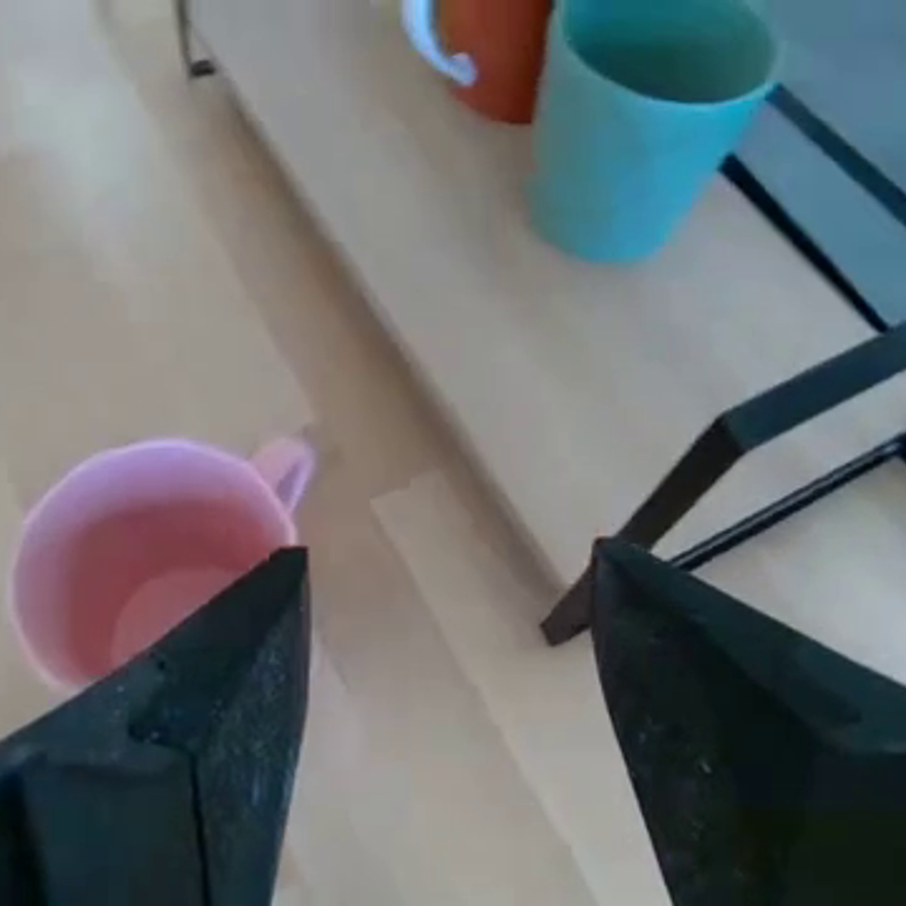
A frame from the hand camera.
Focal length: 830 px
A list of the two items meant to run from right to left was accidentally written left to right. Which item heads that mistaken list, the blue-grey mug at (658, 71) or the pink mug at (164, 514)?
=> the pink mug
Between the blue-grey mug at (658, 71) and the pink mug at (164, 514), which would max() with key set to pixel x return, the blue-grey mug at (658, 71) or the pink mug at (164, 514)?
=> the blue-grey mug
